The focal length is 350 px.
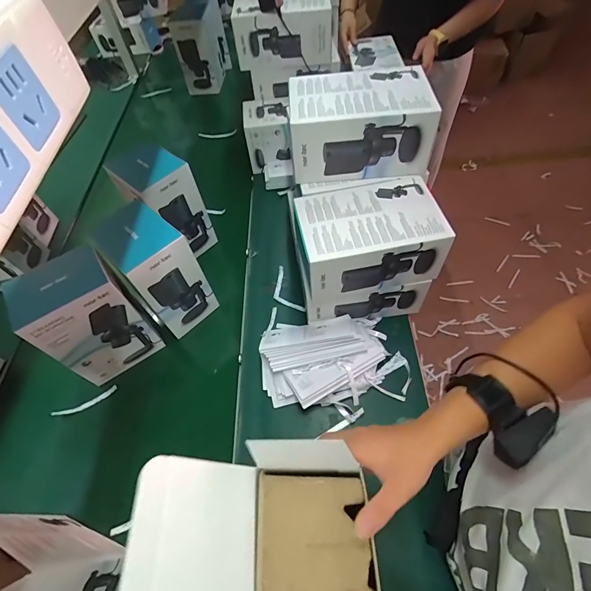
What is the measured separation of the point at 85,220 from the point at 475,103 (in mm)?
2422

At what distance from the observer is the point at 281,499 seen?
1.175 ft

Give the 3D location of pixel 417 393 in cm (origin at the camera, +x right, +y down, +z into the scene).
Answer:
(22.3, 17.9, 63.8)

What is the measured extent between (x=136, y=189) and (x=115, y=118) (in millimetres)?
824

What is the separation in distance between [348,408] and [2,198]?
58.4 cm

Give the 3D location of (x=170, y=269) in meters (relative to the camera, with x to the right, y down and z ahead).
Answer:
(-0.221, -0.045, 0.614)

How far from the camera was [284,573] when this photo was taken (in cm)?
32.7

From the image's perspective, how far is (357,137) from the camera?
0.56 meters

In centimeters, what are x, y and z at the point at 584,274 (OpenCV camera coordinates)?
(135.4, -9.6, 163.8)

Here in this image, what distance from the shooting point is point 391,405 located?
0.63 m

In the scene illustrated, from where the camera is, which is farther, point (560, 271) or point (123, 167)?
point (560, 271)

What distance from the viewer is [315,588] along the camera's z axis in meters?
0.32

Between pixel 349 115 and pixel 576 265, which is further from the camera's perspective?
pixel 576 265

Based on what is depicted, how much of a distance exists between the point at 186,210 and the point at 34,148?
2.033ft

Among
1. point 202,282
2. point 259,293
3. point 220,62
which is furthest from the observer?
point 220,62

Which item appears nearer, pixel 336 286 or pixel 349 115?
pixel 349 115

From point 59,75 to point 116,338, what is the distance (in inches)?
21.29

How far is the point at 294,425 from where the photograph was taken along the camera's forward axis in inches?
24.20

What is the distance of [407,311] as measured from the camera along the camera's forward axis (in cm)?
71.5

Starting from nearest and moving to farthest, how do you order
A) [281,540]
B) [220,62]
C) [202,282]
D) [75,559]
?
[281,540] < [75,559] < [202,282] < [220,62]

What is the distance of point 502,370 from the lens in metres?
0.38

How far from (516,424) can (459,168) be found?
2.15 metres

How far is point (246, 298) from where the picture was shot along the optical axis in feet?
2.56
